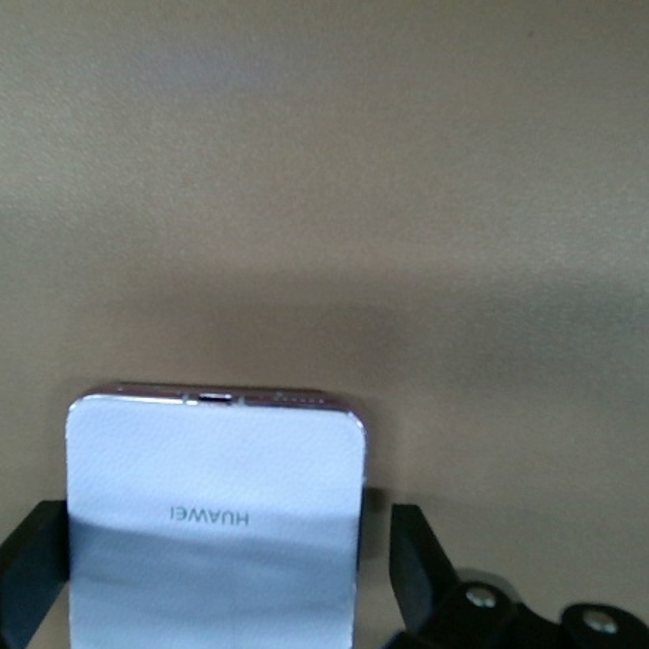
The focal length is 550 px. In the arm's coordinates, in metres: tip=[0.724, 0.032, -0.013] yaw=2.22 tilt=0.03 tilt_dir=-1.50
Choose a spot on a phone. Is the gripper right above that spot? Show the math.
Phone: at (213, 499)
Where the gripper would land: (235, 518)
Error right in the image ≈ -0.003 m
Error up in the image ≈ 0.016 m
Image right, in the arm's axes = (cos(yaw), sin(yaw)) = (cos(2.22), sin(2.22)) = (-0.605, 0.797)
Image up, in the arm's axes = (-sin(yaw), cos(yaw)) = (-0.797, -0.605)
Move = error right × image right + error up × image up = -0.003 × (-0.605, 0.797) + 0.016 × (-0.797, -0.605) = (-0.011, -0.012) m
Target = tip + move = (0.724, 0.032) + (-0.011, -0.012) = (0.713, 0.020) m
Distance to move = √((-0.011)² + (-0.012)²) = 0.016 m
Lined up (within 0.02 m)? 0.016 < 0.02, so yes
